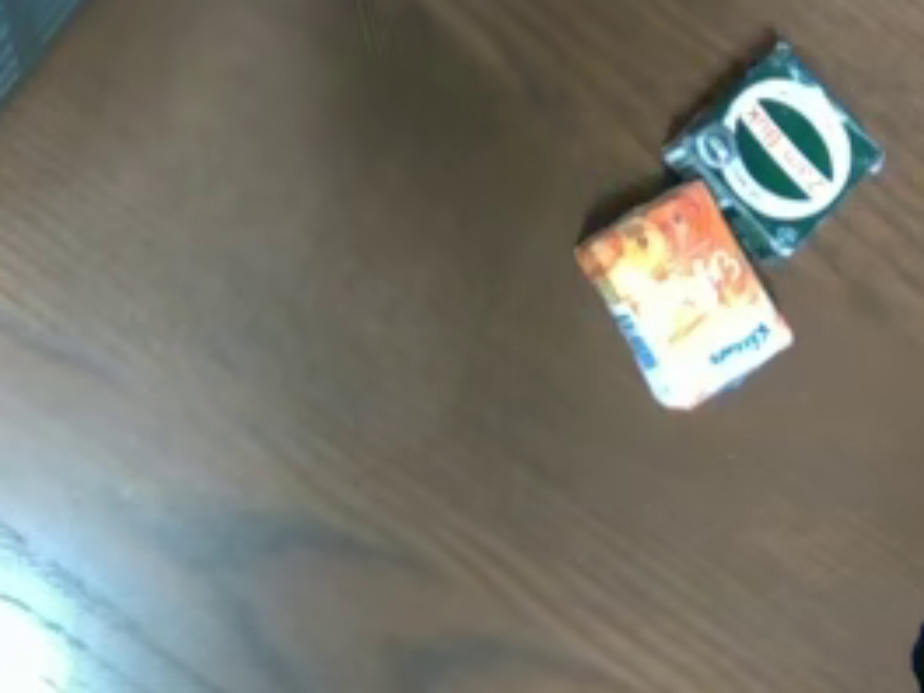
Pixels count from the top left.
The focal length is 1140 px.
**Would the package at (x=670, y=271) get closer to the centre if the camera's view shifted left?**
no

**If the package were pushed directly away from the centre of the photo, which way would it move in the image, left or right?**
right

